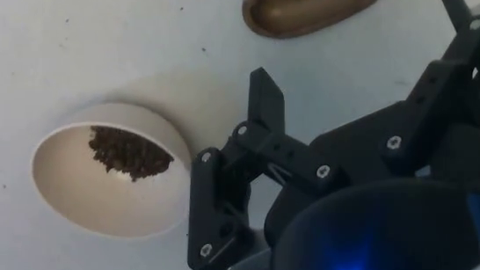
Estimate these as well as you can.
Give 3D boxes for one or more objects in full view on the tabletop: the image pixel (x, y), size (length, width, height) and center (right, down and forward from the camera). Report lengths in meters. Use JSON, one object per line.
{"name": "white bowl", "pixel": [65, 173], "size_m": [0.114, 0.110, 0.056], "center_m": [-0.090, 0.018, 0.422]}

